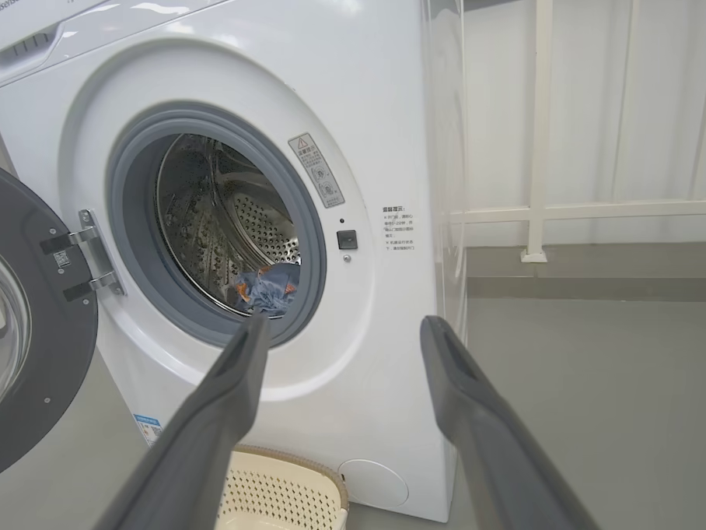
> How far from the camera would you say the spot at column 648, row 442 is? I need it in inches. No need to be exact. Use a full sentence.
The distance between the lens and the spot at column 648, row 442 is 26 inches.
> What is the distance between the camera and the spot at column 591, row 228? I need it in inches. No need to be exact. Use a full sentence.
The spot at column 591, row 228 lies at roughly 52 inches from the camera.
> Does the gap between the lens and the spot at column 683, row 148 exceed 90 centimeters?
Yep
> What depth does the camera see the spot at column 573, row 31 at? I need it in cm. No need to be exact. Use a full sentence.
The spot at column 573, row 31 is at a depth of 115 centimeters.
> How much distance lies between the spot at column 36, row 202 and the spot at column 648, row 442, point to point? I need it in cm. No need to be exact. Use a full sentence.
From the spot at column 36, row 202 to the spot at column 648, row 442 it is 104 centimeters.
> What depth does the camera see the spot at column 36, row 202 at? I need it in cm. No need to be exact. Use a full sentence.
Relative to the camera, the spot at column 36, row 202 sits at a depth of 49 centimeters.
